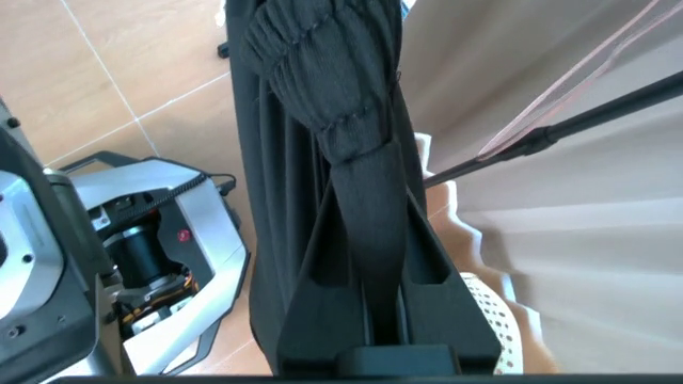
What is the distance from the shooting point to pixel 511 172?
92.3 cm

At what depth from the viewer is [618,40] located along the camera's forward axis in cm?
50.7

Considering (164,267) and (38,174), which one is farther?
(164,267)

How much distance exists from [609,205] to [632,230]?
0.228 feet

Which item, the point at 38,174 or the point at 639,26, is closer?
the point at 38,174

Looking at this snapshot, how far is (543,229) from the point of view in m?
0.902

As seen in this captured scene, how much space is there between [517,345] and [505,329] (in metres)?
0.048

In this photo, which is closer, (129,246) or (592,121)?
(592,121)

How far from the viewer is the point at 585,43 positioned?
55.3 centimetres

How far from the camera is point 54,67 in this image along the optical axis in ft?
3.456

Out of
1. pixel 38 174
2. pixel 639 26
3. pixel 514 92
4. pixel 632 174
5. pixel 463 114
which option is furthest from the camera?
pixel 463 114

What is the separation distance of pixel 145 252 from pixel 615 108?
95.6cm

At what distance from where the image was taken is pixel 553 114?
66.6 centimetres

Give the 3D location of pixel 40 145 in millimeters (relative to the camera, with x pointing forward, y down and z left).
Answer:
(1025, -139, 902)

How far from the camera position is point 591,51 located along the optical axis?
0.551 m

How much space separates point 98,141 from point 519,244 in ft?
4.358

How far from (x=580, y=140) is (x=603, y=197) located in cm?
12.4

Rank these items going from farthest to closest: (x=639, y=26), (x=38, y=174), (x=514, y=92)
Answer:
(x=514, y=92) > (x=639, y=26) > (x=38, y=174)

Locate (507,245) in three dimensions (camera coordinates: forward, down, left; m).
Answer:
(1.085, 0.173, -0.538)

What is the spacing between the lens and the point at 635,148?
59.0 centimetres

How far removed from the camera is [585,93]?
1.934 ft

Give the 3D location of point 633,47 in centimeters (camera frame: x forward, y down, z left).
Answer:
(49.4, -21.1, -43.1)

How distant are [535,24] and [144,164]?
2.987ft
